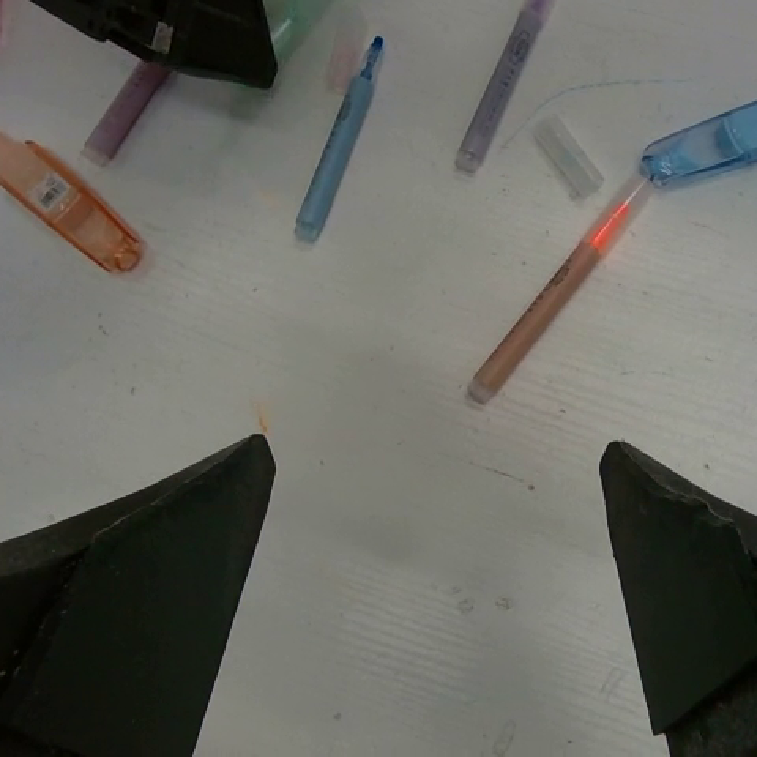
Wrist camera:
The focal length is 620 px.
How far do I shift left or right to line up with the orange marker at (630, 197)? Measure in millimeters.
=> right 80
Does the end effector need a leftward or rightward shift to align with the grey-purple pen at (532, 27)?
=> right
How much does the wrist need to advance for the fingertips to be even with the grey-purple pen at (532, 27)? Measure in millimeters. Number only.
=> 234
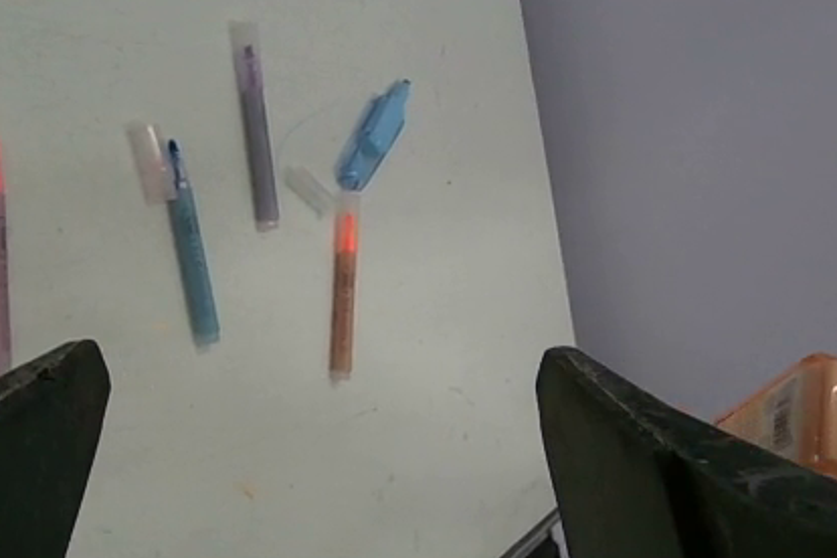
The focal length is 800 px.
How far do I shift left or right to line up with the grey-purple pen at (247, 61)? Measure in millimeters.
=> left 54
Does the end effector need a leftward or rightward shift to align with the blue pen at (184, 223)?
=> left
How much does the wrist need to advance for the fingertips to be even with the orange marker at (350, 203)? Measure in millimeters. Number only.
=> 285
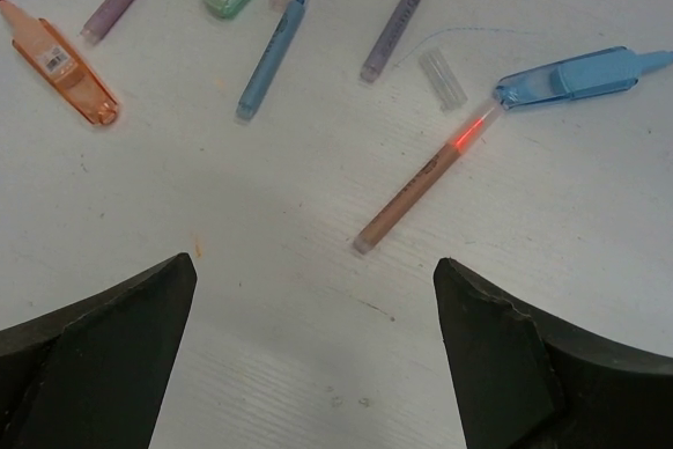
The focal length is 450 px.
How far do I shift left or right to line up with the pale blue pen at (260, 79)? Measure in millimeters.
=> left 39
Does the end effector need a leftward or rightward shift to align with the orange marker at (45, 49)?
=> left
How much does the wrist need to advance for the fingertips to be even with the pale blue pen at (260, 79)? Measure in millimeters. Number only.
=> 160
